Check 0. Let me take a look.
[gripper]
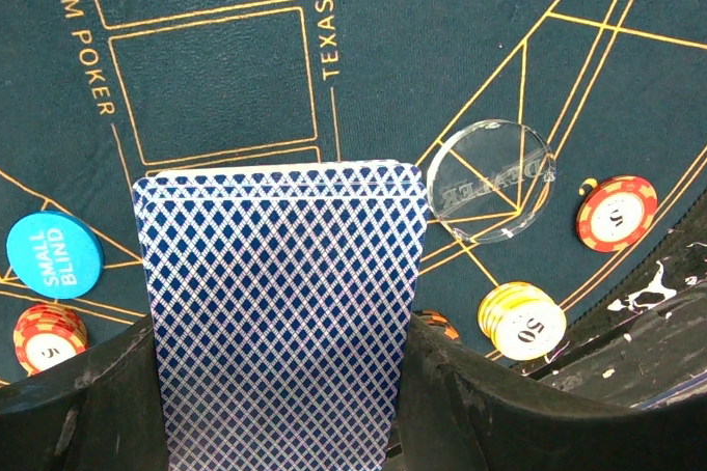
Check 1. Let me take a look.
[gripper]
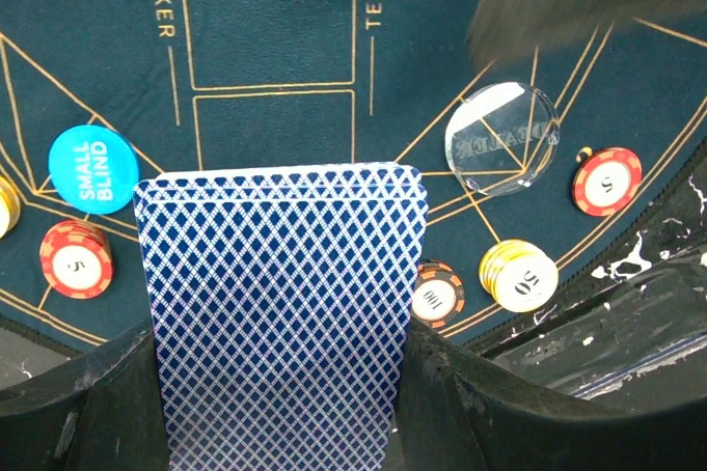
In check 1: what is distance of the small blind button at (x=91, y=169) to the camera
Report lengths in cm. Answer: 24.9
